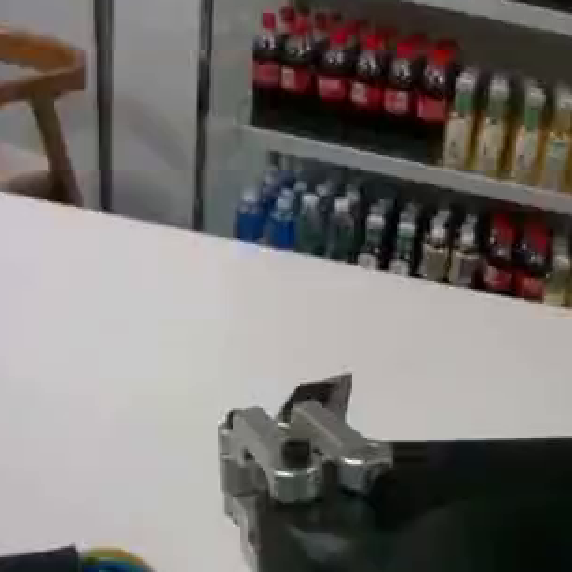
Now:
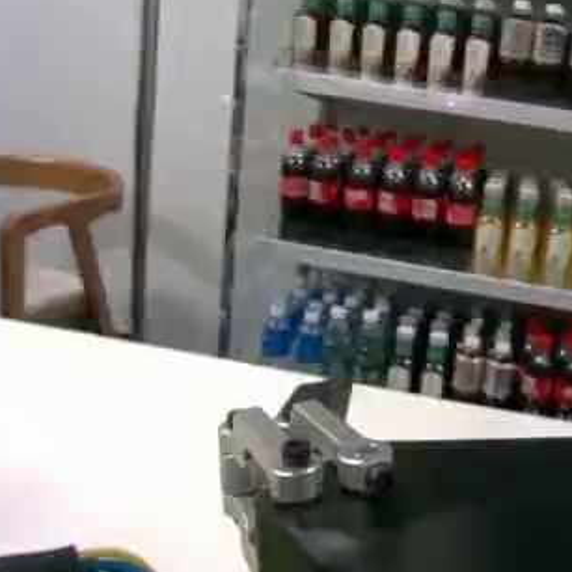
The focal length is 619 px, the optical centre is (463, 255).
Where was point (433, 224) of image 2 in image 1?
[404, 117]
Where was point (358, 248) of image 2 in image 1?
[330, 138]
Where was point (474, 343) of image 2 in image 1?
[440, 235]
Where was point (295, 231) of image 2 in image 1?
[266, 118]
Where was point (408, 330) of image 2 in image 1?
[378, 220]
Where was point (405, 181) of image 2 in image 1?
[378, 72]
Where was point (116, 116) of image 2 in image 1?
out of view
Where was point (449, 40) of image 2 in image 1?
out of view
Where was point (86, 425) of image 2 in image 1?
[92, 287]
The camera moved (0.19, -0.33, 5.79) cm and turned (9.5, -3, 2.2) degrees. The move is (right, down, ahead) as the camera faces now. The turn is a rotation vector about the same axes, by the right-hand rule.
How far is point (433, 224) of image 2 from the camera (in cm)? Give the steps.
In image 1: (404, 117)
Lens distortion: small
Without the rotation = (404, 117) rotated by (-9.5, 3, -2.2) degrees = (434, 224)
Parallax in x = 434 - 433 = 1 px, too small to triangulate
Depth by eye ≈ 130.5 cm
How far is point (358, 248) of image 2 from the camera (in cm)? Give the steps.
In image 1: (330, 138)
Lens distortion: small
Without the rotation = (330, 138) rotated by (-9.5, 3, -2.2) degrees = (363, 247)
Parallax in x = 363 - 358 = 5 px, too small to triangulate
Depth by eye ≈ 131.7 cm
